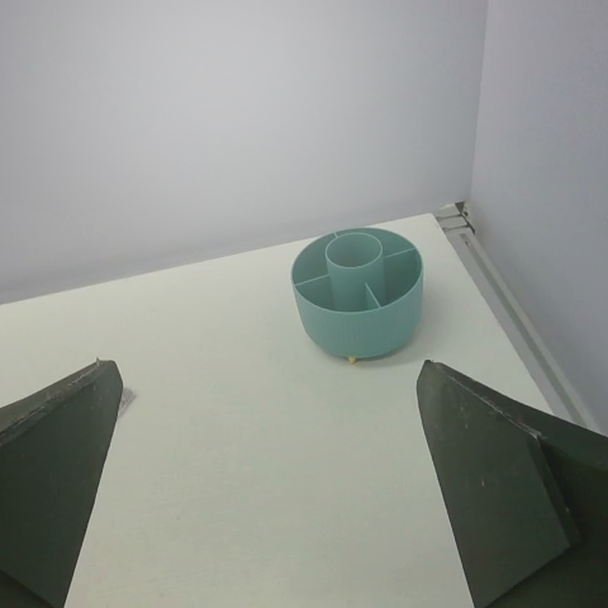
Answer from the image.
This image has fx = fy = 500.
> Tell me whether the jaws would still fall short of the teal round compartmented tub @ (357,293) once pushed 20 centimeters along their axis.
Yes
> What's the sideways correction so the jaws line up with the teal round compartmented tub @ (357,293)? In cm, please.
9.9 right
